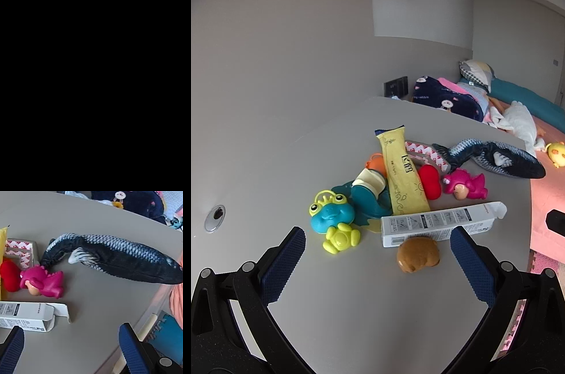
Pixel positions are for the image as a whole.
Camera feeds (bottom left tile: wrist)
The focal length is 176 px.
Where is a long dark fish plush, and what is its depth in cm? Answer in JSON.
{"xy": [116, 260], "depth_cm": 21.5}
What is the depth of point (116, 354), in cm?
20.3
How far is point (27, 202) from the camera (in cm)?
52.4
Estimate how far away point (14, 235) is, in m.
0.39
